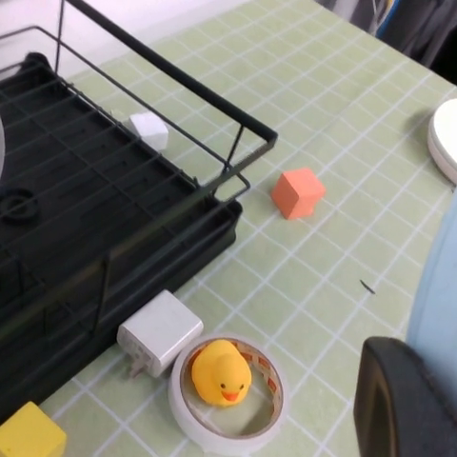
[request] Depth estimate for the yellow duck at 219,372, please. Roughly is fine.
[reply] approximately 44 cm
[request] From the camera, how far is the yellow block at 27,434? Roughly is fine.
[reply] approximately 38 cm
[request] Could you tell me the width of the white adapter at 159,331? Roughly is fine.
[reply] approximately 6 cm
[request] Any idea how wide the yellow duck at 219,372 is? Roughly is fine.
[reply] approximately 5 cm
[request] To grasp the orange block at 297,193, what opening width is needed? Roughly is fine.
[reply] approximately 5 cm
